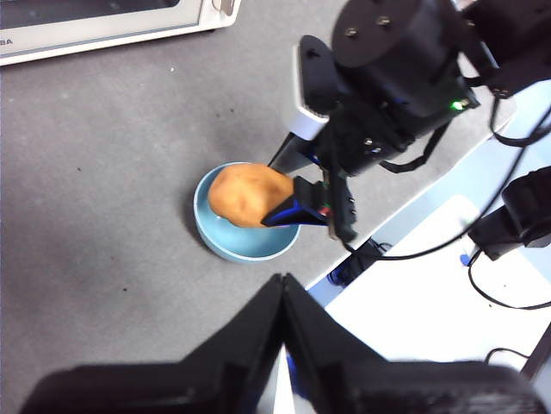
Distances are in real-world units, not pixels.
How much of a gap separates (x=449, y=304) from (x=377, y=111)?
354 millimetres

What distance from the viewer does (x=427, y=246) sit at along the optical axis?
1.842ft

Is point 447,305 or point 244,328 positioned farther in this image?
point 447,305

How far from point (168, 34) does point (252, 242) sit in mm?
309

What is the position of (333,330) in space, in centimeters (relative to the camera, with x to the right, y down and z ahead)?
(1.2, 2.9, 9.1)

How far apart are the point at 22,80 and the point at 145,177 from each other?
7.16 inches

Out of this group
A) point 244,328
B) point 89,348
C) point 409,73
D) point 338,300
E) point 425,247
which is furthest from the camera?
point 425,247

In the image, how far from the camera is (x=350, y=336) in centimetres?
8.8

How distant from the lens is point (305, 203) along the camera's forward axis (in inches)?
13.02

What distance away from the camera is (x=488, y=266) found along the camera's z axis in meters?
0.58

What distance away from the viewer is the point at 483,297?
0.55m

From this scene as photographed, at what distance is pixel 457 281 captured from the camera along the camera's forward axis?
55.0 cm

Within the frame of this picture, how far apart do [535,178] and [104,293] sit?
1.732 ft

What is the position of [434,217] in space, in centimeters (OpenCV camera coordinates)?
(23.0, 1.5, 59.2)

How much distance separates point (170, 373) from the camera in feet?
0.18

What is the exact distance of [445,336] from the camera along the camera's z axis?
503 millimetres

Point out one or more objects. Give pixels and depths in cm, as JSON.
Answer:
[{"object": "bowl", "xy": [249, 246], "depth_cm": 45.3}, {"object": "potato", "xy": [247, 195], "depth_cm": 37.9}]

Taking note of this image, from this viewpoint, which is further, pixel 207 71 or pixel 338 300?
pixel 207 71
